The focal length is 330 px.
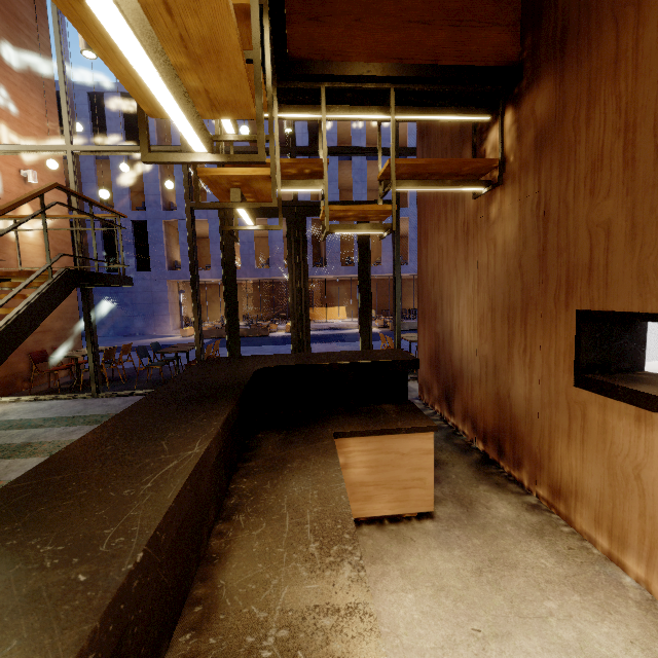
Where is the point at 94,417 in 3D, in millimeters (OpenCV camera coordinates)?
(-3740, 1416, 5238)

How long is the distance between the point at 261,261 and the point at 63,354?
2368 cm

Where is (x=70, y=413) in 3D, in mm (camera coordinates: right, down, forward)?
(-4304, 1412, 5477)

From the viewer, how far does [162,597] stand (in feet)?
3.06

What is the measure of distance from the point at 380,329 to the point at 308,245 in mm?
7832

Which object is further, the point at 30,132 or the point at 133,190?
the point at 133,190

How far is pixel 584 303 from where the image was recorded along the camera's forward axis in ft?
7.56

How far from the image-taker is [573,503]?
247cm

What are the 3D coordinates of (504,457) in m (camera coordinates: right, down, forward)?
(1.76, 1.29, 3.31)

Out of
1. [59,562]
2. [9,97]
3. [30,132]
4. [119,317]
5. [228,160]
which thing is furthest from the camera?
[119,317]

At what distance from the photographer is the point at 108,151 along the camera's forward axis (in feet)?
19.6

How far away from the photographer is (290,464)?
199 centimetres

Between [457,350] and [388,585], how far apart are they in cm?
286

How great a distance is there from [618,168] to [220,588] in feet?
9.85

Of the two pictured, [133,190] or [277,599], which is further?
[133,190]

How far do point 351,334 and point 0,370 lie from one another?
47.9ft

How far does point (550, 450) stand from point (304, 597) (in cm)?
246

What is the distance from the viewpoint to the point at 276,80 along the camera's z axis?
8.62 feet

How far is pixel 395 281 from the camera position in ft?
21.8

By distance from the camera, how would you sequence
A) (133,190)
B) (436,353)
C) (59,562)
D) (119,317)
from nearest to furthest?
(59,562)
(436,353)
(119,317)
(133,190)

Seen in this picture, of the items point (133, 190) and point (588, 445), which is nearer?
point (588, 445)

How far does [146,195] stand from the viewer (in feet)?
71.8

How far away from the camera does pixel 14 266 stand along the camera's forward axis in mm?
7016
